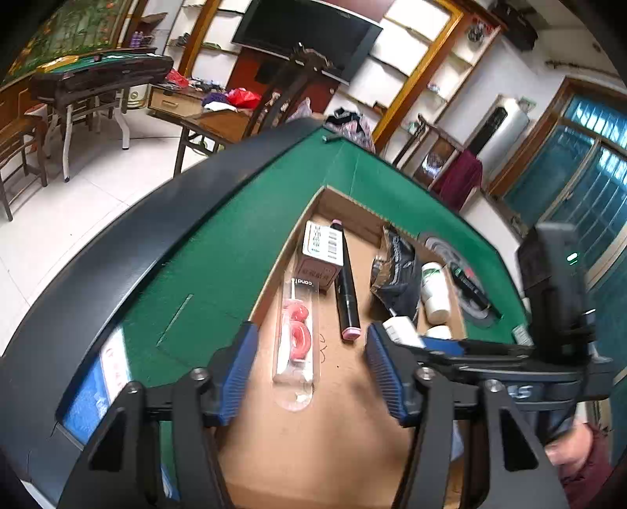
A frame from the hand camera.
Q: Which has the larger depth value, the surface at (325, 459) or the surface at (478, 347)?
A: the surface at (478, 347)
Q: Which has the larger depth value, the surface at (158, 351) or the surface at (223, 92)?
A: the surface at (223, 92)
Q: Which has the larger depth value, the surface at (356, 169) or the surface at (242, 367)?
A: the surface at (356, 169)
